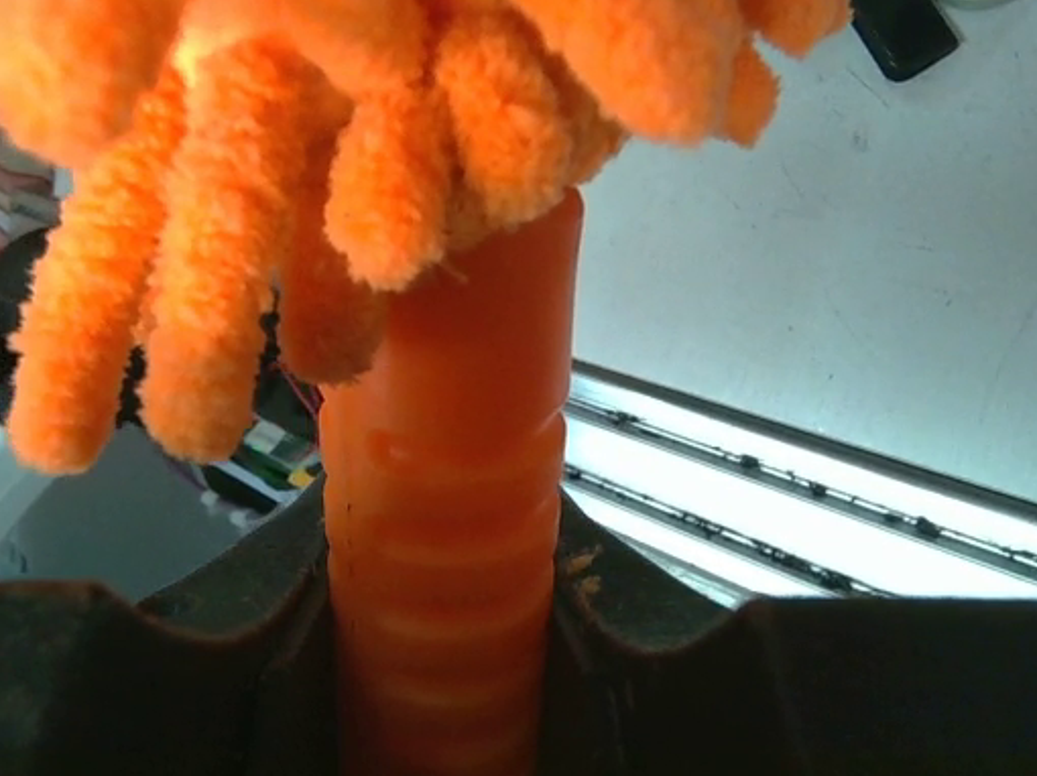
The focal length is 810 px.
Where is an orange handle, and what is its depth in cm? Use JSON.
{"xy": [444, 443], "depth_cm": 7.6}
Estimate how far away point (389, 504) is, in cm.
7.8
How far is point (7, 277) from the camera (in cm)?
35.3
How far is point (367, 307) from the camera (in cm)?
6.5
